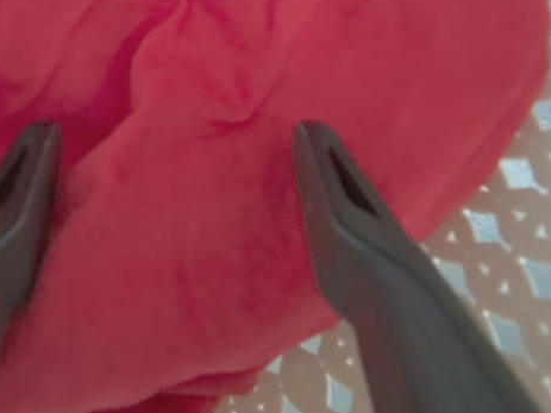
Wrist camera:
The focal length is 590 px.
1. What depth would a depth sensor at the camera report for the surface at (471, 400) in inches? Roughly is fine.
3 inches
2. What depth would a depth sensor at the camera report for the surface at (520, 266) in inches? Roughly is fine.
5 inches
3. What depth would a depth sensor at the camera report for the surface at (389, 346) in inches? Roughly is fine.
3 inches
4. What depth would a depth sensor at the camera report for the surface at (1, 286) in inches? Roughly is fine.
3 inches
